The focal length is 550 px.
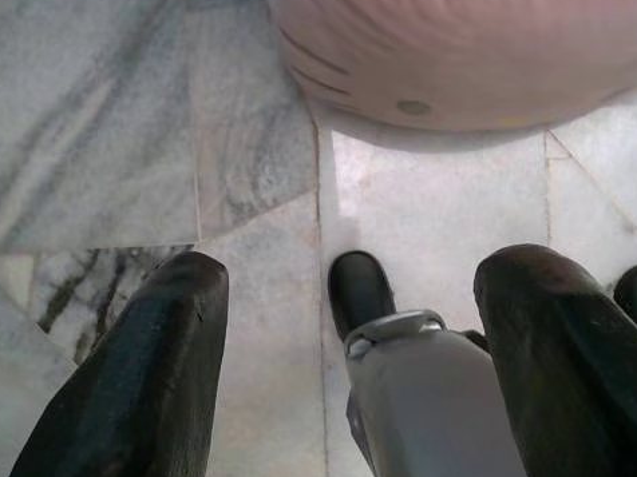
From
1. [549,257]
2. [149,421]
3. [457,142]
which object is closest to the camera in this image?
[149,421]

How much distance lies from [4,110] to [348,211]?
0.427 meters

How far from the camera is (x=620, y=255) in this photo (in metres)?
0.624

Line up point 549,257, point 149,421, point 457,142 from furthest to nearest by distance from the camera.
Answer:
point 457,142
point 549,257
point 149,421

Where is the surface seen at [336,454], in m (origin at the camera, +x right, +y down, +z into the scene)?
(0.021, 0.253, 0.642)

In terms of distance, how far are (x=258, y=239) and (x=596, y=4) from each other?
1.338 ft

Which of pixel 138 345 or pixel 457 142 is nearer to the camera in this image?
pixel 138 345

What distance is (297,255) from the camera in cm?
63.7

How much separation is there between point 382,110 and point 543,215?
0.802ft

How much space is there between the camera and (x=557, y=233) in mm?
625

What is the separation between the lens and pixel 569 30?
1.204ft

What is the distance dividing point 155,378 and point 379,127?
585mm

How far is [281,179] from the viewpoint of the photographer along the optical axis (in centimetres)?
63.4

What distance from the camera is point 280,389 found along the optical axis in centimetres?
64.2

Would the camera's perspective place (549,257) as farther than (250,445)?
No

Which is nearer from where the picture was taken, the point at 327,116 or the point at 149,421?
the point at 149,421

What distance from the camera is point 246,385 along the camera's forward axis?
0.643 m

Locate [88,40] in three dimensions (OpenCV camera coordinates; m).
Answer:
(-0.271, -0.234, 0.644)

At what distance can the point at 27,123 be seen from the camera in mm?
649

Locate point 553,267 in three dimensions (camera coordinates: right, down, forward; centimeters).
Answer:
(3.7, 0.5, 8.6)

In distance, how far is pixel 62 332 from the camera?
0.647 m

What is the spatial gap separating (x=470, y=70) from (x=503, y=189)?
0.821 ft

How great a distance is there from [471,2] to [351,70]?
121 millimetres
